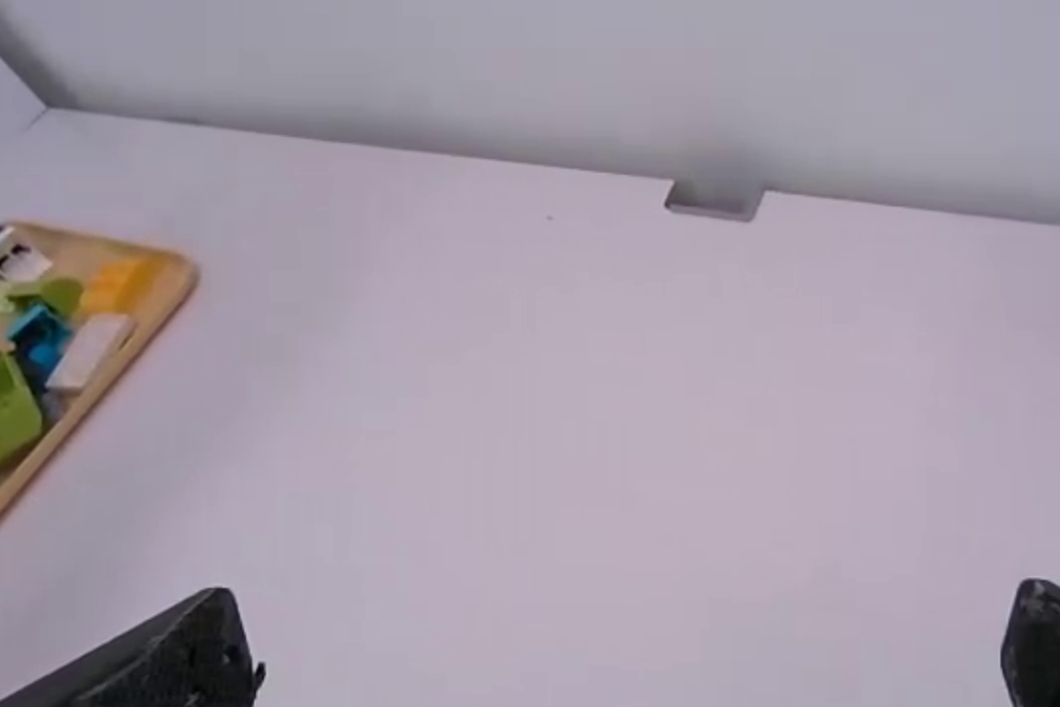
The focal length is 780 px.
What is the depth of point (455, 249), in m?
0.563
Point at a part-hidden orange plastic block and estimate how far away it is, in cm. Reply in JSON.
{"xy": [114, 292], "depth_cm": 58.0}
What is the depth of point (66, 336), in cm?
57.8
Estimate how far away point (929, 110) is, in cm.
47.0
